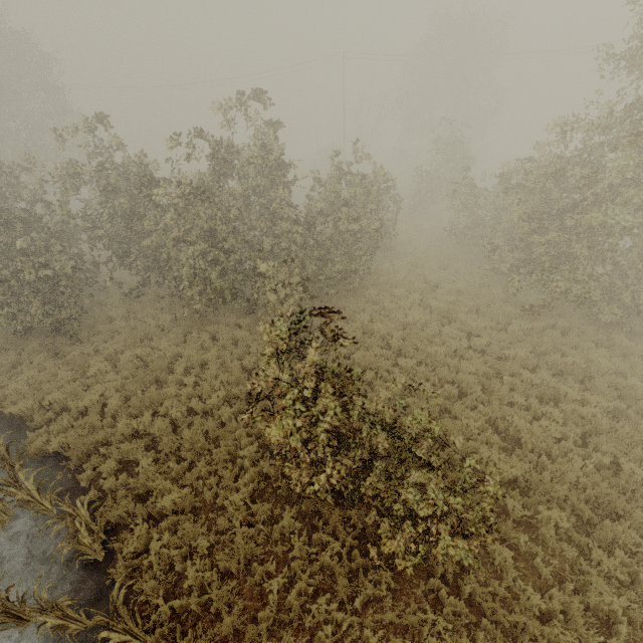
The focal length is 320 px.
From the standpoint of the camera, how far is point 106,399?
9.95 metres

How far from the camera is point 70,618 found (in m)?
5.26

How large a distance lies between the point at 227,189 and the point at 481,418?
10551 millimetres

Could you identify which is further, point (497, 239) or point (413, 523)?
point (497, 239)

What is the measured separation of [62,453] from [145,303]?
754 cm

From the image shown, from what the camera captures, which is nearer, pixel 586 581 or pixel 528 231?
pixel 586 581

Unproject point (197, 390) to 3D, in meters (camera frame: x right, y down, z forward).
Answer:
(-3.86, 2.14, 9.99)

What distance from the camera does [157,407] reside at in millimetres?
9555

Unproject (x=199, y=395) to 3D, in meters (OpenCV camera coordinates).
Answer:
(-3.78, 2.29, 9.95)

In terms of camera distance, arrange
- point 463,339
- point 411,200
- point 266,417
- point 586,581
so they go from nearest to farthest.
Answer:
point 266,417, point 586,581, point 463,339, point 411,200

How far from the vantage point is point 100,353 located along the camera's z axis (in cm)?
1184

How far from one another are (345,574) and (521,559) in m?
3.31

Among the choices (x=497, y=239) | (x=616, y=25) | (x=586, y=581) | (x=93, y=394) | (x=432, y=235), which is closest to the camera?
(x=586, y=581)

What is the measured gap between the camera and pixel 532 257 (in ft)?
34.5

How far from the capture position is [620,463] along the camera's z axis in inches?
273

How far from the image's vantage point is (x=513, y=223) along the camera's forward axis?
13625mm

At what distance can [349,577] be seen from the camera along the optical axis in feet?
19.3

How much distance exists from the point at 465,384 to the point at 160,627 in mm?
8618

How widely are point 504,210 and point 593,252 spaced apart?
5.32 meters

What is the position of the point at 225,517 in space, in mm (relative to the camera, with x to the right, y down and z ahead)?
(-2052, 4200, 6875)

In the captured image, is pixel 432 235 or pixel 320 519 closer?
pixel 320 519

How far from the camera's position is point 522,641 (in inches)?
199
